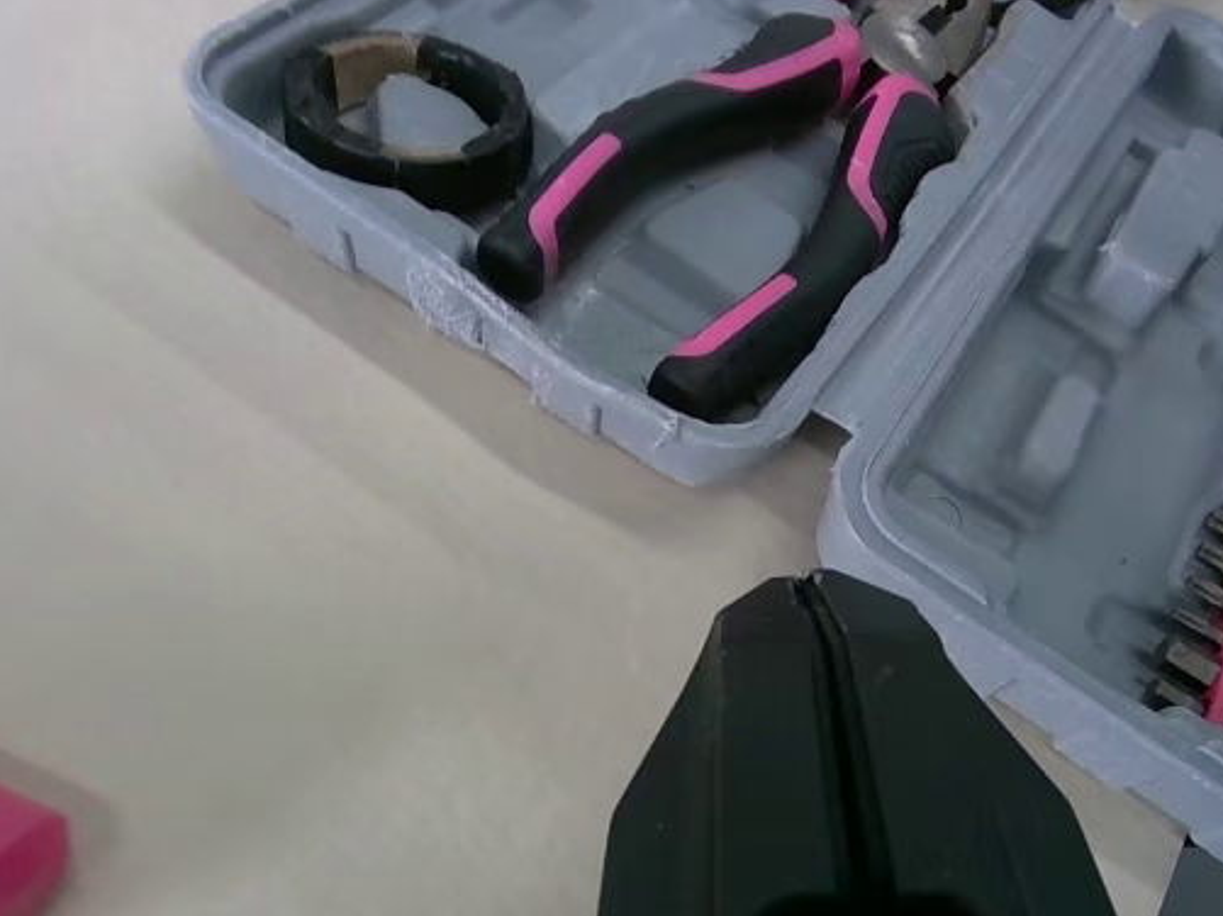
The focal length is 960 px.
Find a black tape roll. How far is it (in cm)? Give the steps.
Position in the image: (330, 76)
Edges: (283, 68), (529, 156)
Size in the image = sqrt((529 - 283)**2 + (156 - 68)**2) = 261 px
Real size ~ 4.5 cm
Distance = focal length * real size / size in the image = 960 * 4.5 / 261 = 16.6 cm
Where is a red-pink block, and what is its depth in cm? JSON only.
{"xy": [10, 841], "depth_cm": 11.3}
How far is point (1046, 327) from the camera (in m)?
0.192
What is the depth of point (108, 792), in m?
0.127
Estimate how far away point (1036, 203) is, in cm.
19.7
